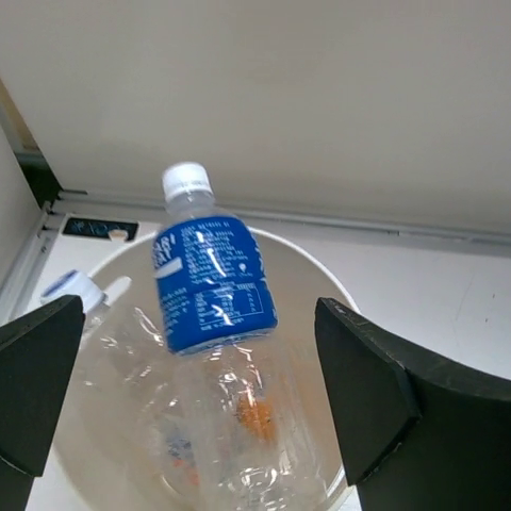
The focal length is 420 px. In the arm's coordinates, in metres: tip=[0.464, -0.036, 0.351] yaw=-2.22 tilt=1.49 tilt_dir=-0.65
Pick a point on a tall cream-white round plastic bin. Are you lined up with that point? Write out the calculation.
Tall cream-white round plastic bin: at (106, 467)
Going straight down, the gripper lands at: (217, 463)
Offset right in the picture ~ -0.062 m
Offset up in the picture ~ -0.033 m
Picture right, in the arm's axes = (cos(yaw), sin(yaw)) = (cos(-2.22), sin(-2.22)) = (-0.605, -0.797)
Picture up, in the arm's axes = (-sin(yaw), cos(yaw)) = (0.797, -0.605)
Move = offset right * picture right + offset up * picture up = -0.062 * (-0.605, -0.797) + (-0.033) * (0.797, -0.605) = (0.011, 0.069) m
Target = tip + move = (0.464, -0.036) + (0.011, 0.069) = (0.475, 0.033) m
Length of the move = sqrt(0.011**2 + 0.069**2) = 0.070 m
Lined up (within 0.02 m)? 0.070 >= 0.02, so no
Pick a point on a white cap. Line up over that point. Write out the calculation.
White cap: at (187, 176)
Going straight down, the gripper lands at: (217, 463)
Offset right in the picture ~ -0.011 m
Offset up in the picture ~ 0.119 m
Picture right, in the arm's axes = (cos(yaw), sin(yaw)) = (cos(-2.22), sin(-2.22)) = (-0.605, -0.797)
Picture up, in the arm's axes = (-sin(yaw), cos(yaw)) = (0.797, -0.605)
Move = offset right * picture right + offset up * picture up = -0.011 * (-0.605, -0.797) + 0.119 * (0.797, -0.605) = (0.101, -0.063) m
Target = tip + move = (0.464, -0.036) + (0.101, -0.063) = (0.565, -0.099) m
Length of the move = sqrt(0.101**2 + (-0.063)**2) = 0.119 m
Lined up to begin with (within 0.02 m)? 0.119 >= 0.02, so no
